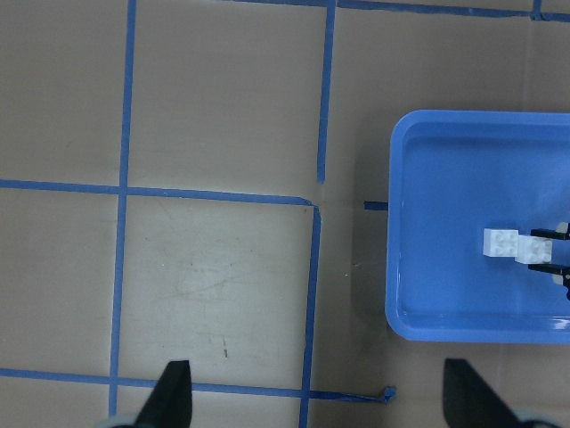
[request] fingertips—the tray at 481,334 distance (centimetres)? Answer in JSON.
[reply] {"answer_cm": 39.7}
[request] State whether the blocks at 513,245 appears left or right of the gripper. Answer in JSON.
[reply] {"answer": "right"}
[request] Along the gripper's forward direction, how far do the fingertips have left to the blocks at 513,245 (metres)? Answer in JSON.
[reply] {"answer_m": 0.327}
